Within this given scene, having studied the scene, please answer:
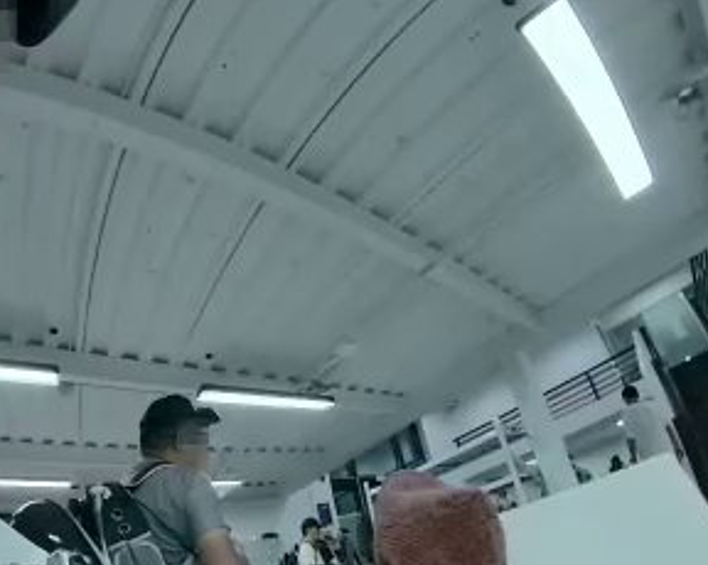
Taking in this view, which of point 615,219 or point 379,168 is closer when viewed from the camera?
point 379,168

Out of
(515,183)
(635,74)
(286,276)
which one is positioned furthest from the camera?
(286,276)

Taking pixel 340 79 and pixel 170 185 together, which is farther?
pixel 170 185

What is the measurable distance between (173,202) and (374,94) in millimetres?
1154

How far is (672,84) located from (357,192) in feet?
6.241

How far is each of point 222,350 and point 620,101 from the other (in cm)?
307.9

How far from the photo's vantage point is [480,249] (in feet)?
8.680

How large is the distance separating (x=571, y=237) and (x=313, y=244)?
1892 mm

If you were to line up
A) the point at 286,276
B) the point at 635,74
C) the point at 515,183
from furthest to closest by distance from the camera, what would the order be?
the point at 286,276 → the point at 515,183 → the point at 635,74

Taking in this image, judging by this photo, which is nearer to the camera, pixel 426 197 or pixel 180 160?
pixel 180 160

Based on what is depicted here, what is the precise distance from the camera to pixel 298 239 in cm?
240.0

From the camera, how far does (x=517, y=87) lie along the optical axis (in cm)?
175.6

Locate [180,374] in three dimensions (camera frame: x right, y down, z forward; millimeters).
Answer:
(-1484, 701, 3076)

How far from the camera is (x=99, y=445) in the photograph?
387.7cm

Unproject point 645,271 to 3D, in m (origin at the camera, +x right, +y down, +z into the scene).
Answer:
(2.431, -0.248, 2.642)

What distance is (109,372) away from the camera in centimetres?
274.2

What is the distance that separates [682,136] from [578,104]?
1295 millimetres

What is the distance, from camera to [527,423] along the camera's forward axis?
9.777 feet

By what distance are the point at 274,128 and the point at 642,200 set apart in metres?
2.500

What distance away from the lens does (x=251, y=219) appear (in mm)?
2239

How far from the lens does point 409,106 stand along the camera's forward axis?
1832mm

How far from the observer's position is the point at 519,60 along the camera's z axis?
1651 mm

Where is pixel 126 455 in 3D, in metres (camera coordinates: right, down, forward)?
(-2.843, 1.859, 4.006)
